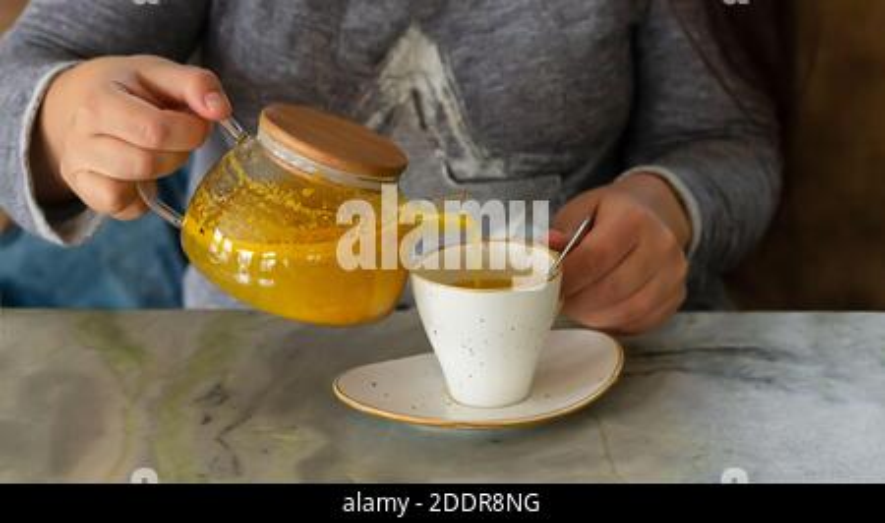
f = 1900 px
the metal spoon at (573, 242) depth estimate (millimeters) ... 1056
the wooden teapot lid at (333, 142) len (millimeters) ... 76
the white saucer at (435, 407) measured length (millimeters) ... 149
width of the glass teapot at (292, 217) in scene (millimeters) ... 119
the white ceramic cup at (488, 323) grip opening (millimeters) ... 83
